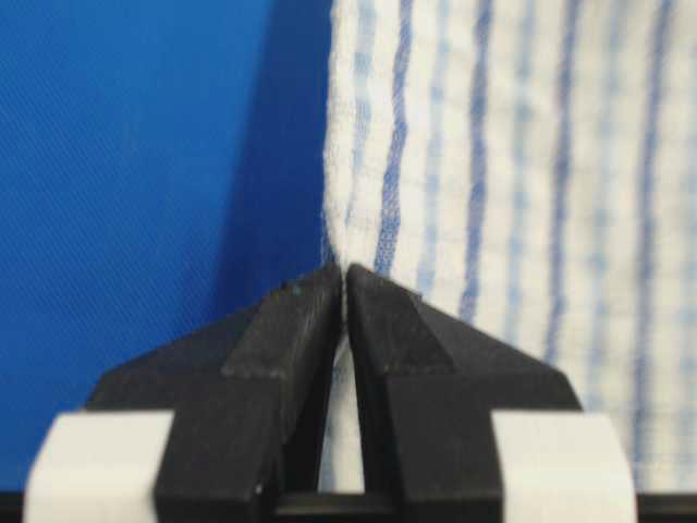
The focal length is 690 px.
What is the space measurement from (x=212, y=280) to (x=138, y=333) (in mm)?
25

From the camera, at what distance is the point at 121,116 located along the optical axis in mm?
197

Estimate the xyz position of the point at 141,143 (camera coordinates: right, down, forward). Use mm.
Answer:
(-55, -32, 196)

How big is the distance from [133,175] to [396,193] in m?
0.074

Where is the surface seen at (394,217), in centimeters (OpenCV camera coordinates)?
(1.6, -1.1, 18.9)

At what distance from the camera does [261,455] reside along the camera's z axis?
0.070m

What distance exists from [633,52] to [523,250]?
67 mm

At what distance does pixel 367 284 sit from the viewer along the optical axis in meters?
0.134

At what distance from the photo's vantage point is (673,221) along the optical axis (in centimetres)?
19.8

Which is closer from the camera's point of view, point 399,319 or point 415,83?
point 399,319

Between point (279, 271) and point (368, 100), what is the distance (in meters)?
0.053

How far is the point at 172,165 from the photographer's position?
0.644 ft

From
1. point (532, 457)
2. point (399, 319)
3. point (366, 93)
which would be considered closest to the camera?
point (532, 457)

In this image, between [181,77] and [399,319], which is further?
[181,77]

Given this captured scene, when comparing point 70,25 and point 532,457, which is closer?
point 532,457

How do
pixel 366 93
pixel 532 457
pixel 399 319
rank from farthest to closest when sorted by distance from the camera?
pixel 366 93
pixel 399 319
pixel 532 457

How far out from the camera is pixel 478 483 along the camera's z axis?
6.7 cm

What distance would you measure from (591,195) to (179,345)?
0.143 meters

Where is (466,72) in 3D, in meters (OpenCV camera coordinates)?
(0.038, -0.053, 0.200)

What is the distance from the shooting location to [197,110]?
0.650ft

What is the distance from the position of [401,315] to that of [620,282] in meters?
0.111

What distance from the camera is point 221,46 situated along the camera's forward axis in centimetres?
20.0

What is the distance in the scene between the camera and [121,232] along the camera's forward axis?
0.636 ft
